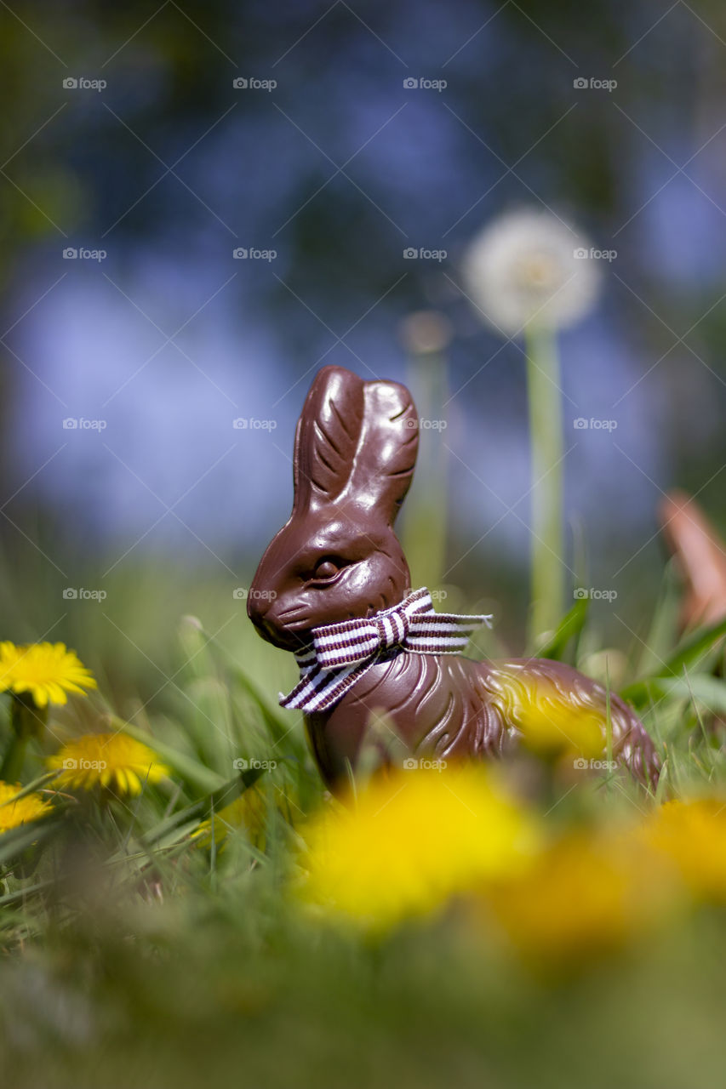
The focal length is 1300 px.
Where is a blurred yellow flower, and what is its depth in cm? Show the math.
Location: (414, 845)
Edges: (302, 882), (524, 810)
Size in pixels = √((524 - 302)² + (882 - 810)²) = 233 px
Real size ≈ 4.1 cm
Distance = focal length · real size / size in pixels = 1300 · 4.1 / 233 = 22.9 cm
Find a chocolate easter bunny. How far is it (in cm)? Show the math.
Location: (381, 612)
Edges: (297, 432), (493, 753)
Size in pixels = √((493 - 297)² + (753 - 432)²) = 376 px
Real size ≈ 9.9 cm
Distance = focal length · real size / size in pixels = 1300 · 9.9 / 376 = 34.2 cm
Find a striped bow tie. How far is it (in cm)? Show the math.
Location: (369, 642)
Edges: (280, 695), (489, 617)
Size in pixels = √((489 - 280)² + (695 - 617)²) = 223 px
Real size ≈ 5.8 cm
Distance = focal length · real size / size in pixels = 1300 · 5.8 / 223 = 33.8 cm
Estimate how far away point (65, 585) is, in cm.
50.1
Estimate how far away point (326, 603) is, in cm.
34.1
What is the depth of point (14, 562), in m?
0.507
